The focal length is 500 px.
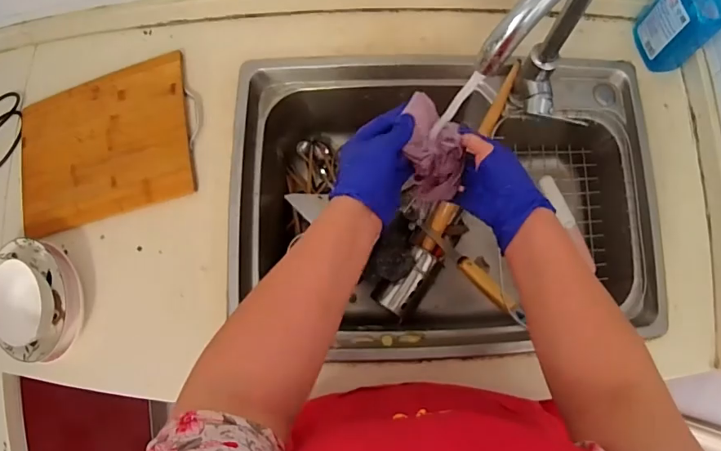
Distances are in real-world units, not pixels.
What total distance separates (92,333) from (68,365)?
83mm

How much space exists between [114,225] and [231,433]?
1.649 ft

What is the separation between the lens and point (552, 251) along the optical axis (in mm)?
412

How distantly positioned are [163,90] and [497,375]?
62.6cm

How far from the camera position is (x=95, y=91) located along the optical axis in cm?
70.5

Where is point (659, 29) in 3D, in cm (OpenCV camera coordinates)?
(44.2, -28.9, 61.3)

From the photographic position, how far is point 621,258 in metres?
0.687

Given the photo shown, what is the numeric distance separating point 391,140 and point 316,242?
13.4 centimetres

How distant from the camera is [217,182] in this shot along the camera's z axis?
69.4 centimetres

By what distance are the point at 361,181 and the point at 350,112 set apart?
0.381 metres

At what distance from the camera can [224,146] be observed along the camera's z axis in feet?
2.302

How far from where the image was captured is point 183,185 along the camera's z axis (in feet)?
2.267

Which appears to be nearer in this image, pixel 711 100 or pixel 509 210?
pixel 509 210

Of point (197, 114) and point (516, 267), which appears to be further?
point (197, 114)

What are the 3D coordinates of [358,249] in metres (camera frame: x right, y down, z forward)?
(-0.002, 0.021, 0.437)

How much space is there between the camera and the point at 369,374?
2.057ft

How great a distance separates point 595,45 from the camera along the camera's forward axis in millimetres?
695

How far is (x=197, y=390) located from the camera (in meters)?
0.342

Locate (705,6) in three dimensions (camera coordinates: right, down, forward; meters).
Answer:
(0.496, -0.314, 0.552)

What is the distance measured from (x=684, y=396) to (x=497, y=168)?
1.676ft
